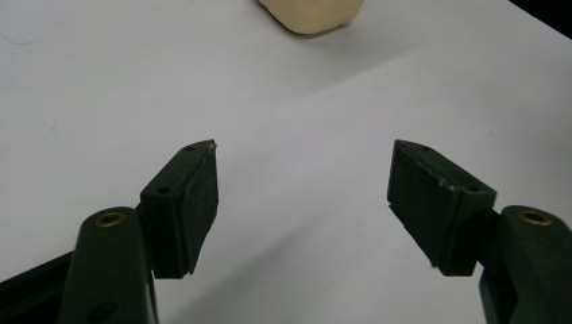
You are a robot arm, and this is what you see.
### The point at (x=304, y=68) vs the point at (x=127, y=255), which is nearer the lens?
the point at (x=127, y=255)

### For this image, determine the depth of the holder @ (x=310, y=14).
23.2 cm

### I want to know how far the point at (x=85, y=49) is from the camera.
18.6 cm

